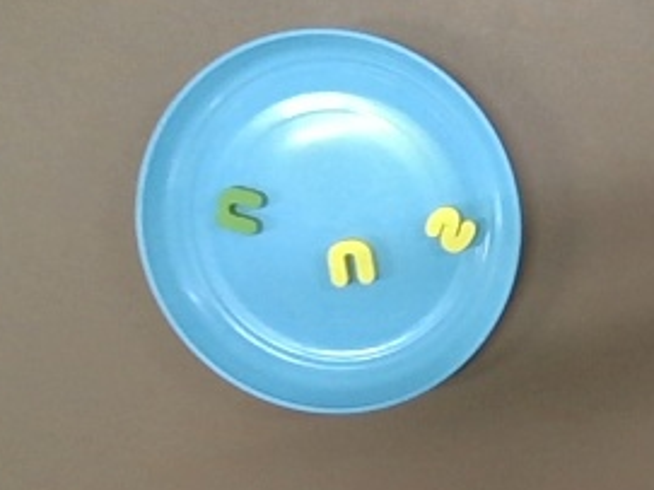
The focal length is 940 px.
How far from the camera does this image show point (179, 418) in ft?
1.773

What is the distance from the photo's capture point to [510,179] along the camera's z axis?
1.490 ft

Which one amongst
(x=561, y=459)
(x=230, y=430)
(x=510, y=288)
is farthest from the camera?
(x=230, y=430)

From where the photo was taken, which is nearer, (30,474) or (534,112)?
(534,112)

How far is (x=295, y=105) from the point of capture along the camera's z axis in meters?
0.489

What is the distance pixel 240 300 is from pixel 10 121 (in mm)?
157

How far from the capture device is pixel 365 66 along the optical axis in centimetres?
47.2

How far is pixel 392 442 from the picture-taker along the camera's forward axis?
1.697 ft

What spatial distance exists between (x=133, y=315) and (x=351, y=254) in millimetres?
130

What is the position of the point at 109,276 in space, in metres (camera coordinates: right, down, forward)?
(-0.118, 0.018, 0.533)

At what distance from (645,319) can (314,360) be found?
178 mm

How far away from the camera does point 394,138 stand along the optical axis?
0.482m

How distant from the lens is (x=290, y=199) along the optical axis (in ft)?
1.639

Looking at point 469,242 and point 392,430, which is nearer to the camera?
point 469,242

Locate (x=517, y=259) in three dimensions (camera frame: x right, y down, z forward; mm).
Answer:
(95, 7, 460)

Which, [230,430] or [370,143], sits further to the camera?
[230,430]

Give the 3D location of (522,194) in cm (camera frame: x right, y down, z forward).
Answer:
(10.1, -2.6, 47.8)

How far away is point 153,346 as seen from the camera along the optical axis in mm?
535

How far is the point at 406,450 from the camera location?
51.6 cm

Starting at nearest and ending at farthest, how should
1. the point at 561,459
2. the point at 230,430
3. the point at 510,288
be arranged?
the point at 510,288 < the point at 561,459 < the point at 230,430

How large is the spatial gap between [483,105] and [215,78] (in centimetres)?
13.5

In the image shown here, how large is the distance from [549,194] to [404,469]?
173 mm

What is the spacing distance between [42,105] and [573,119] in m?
0.281
